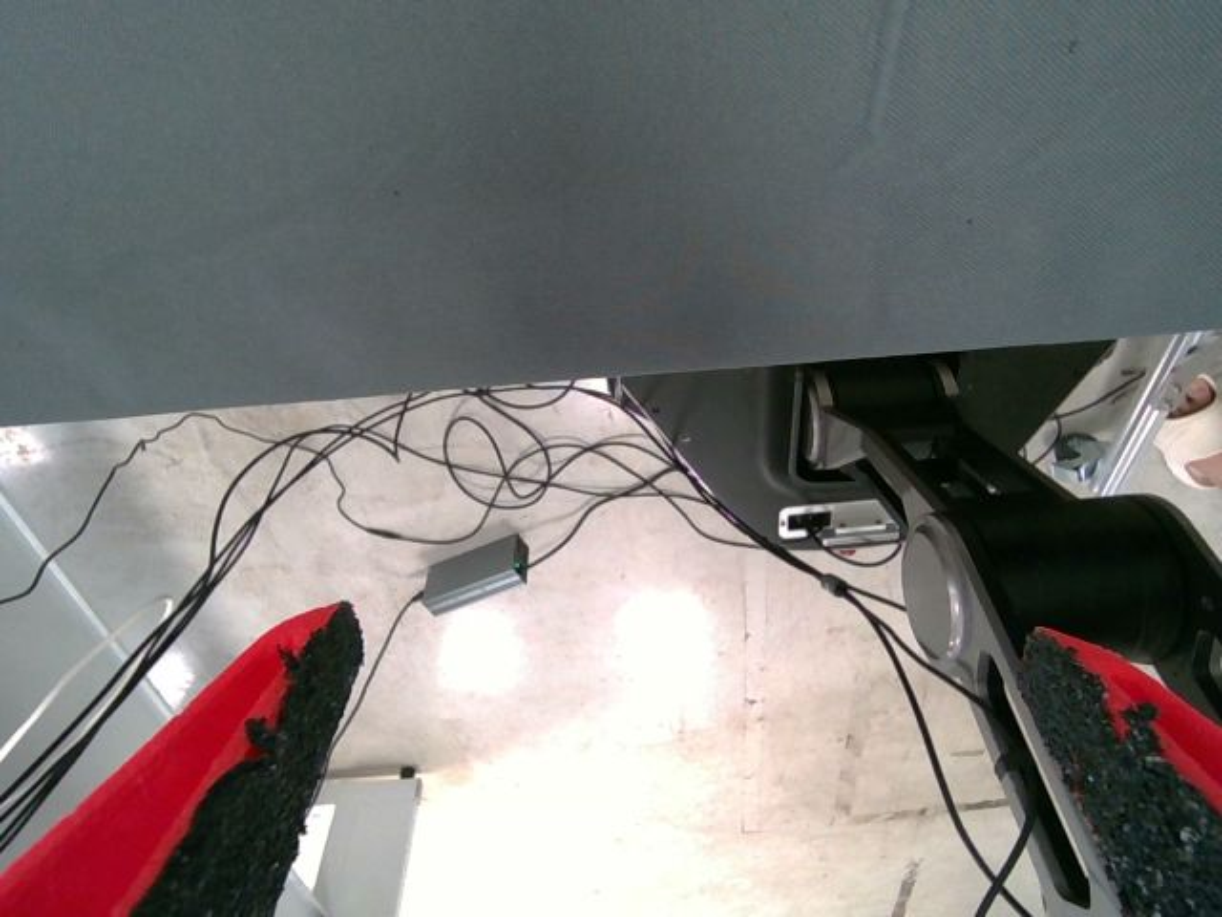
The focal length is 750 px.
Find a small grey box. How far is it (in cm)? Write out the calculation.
Location: (468, 577)
Endpoints: (425, 592), (527, 555)
Apparent size = √((527 - 425)² + (592 - 555)²) = 109 px
Actual size ≈ 21.4 cm
Depth = focal length × actual size / apparent size = 750 × 21.4 / 109 = 147.2 cm
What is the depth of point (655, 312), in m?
0.22
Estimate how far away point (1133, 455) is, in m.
1.28
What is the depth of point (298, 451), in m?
1.29
